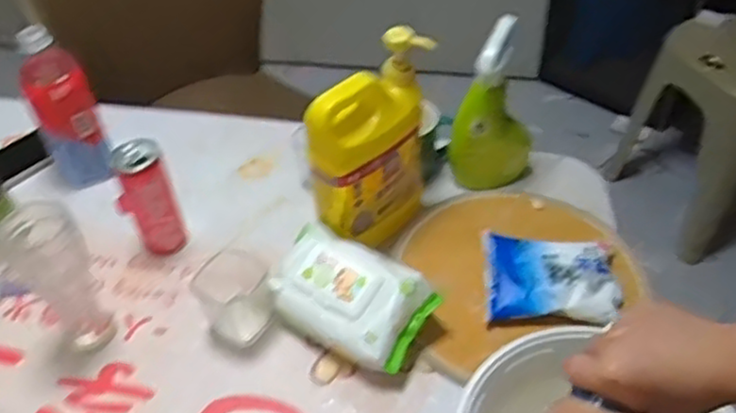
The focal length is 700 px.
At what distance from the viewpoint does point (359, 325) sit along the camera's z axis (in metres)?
0.713

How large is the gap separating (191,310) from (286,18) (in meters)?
1.773

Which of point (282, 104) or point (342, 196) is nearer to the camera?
point (342, 196)

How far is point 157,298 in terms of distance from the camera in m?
0.828

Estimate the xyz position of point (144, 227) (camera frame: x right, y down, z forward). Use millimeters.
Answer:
(-272, 26, 855)

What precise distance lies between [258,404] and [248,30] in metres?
1.160

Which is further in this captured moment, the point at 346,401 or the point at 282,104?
the point at 282,104

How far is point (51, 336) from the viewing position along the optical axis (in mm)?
796

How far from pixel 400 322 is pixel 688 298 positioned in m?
1.722

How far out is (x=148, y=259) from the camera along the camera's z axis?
87.1 centimetres

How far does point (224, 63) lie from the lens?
5.776 ft

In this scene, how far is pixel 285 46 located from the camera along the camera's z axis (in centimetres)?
240.9

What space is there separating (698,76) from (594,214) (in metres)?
0.894

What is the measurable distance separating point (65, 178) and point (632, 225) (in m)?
1.661

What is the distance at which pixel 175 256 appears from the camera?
0.873 meters

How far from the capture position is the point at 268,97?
169.3 centimetres

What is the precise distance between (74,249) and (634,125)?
1.664 metres

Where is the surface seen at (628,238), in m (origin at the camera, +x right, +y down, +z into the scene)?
(0.775, 0.094, 2.088)

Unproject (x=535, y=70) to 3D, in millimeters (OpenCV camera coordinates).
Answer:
(561, -457, 2353)

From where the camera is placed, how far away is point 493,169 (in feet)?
3.004

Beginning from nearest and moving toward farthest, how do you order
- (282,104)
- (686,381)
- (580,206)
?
1. (686,381)
2. (580,206)
3. (282,104)

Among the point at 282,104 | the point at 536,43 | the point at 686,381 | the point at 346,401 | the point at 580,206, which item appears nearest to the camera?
the point at 686,381

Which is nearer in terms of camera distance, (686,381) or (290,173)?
(686,381)
